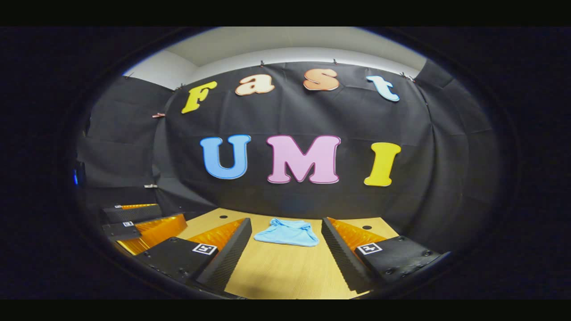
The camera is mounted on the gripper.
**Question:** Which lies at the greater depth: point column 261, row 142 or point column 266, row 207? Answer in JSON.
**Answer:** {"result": "point column 266, row 207"}

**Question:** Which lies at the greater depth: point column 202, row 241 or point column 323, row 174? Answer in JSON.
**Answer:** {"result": "point column 323, row 174"}

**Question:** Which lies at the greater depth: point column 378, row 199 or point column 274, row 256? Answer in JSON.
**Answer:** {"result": "point column 378, row 199"}

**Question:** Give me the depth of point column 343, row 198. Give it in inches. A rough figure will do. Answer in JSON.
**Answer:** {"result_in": 28}

